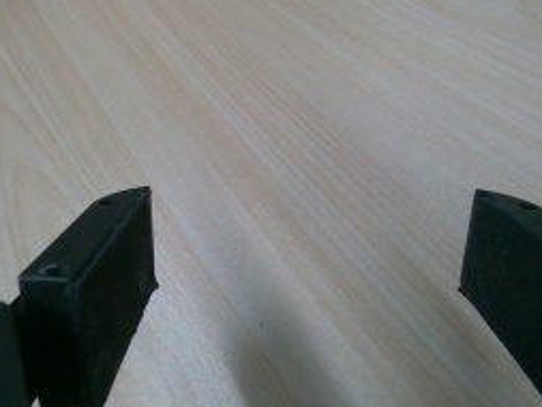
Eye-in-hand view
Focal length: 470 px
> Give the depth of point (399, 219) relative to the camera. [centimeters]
12.8 centimeters
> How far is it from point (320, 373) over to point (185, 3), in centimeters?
15.8 centimeters
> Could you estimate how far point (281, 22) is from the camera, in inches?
6.9 inches
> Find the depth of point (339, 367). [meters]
0.114 meters
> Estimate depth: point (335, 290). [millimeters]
123 millimeters
